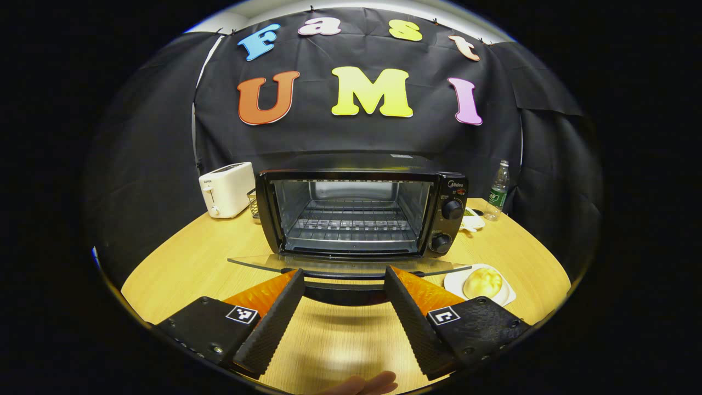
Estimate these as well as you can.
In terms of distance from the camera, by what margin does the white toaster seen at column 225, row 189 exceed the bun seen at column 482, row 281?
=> About 22.2cm
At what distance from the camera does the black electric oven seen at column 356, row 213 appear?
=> About 41.2cm
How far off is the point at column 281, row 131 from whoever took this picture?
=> About 61.5cm
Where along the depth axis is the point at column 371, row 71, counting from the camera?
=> About 52.8cm
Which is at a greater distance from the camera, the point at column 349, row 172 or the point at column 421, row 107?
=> The point at column 421, row 107
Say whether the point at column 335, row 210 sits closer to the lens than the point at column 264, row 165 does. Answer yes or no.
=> Yes
